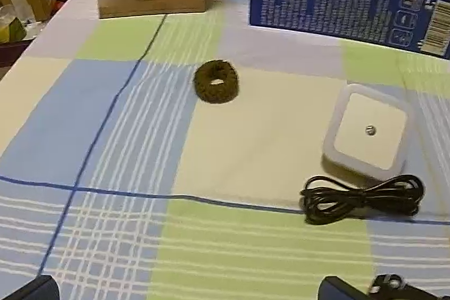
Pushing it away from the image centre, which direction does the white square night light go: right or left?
right
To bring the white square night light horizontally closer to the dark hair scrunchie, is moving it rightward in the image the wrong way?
yes
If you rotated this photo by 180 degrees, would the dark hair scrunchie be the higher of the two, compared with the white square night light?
no
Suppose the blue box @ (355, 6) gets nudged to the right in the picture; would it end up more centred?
no
